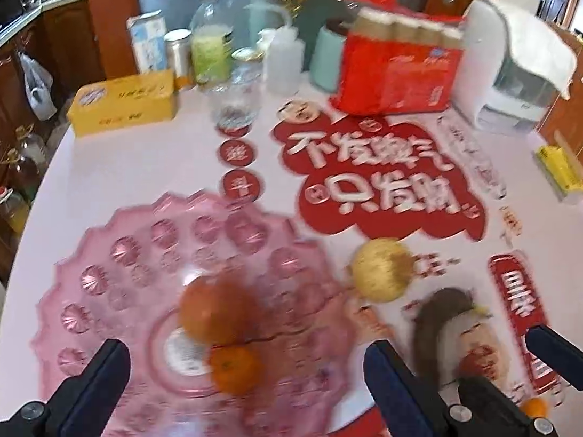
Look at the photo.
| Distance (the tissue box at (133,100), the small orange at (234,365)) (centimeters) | 43 |
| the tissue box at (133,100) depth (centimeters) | 47 |
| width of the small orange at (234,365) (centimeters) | 4 |
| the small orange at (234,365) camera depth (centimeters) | 26 |
